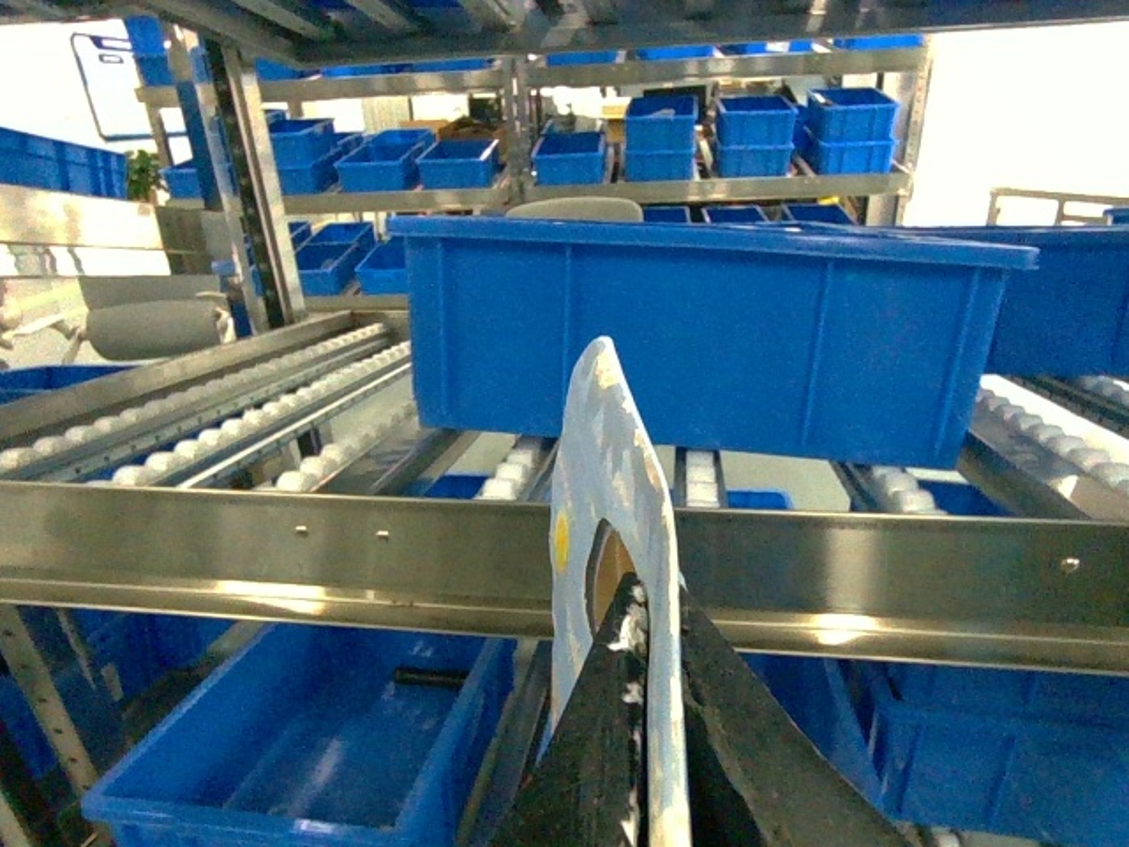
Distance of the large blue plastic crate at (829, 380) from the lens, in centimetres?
55.1 centimetres
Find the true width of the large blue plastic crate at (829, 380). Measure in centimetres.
17.3 centimetres
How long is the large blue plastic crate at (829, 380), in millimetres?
445 millimetres
